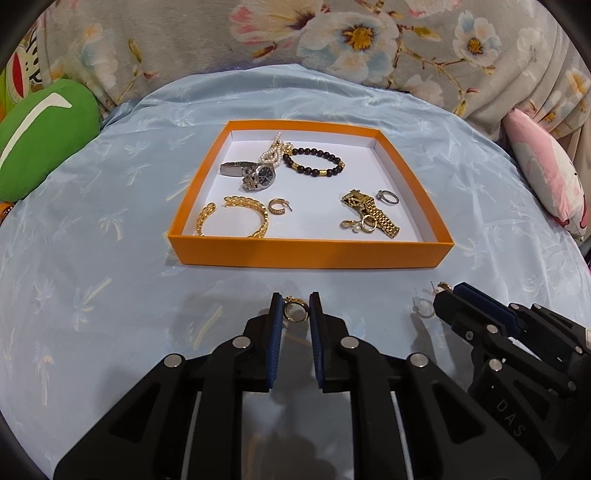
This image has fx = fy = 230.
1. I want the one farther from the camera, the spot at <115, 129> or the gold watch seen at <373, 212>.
The spot at <115, 129>, by depth.
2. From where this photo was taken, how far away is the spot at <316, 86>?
13.5 inches.
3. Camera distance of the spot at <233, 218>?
It's about 7.3 inches away.
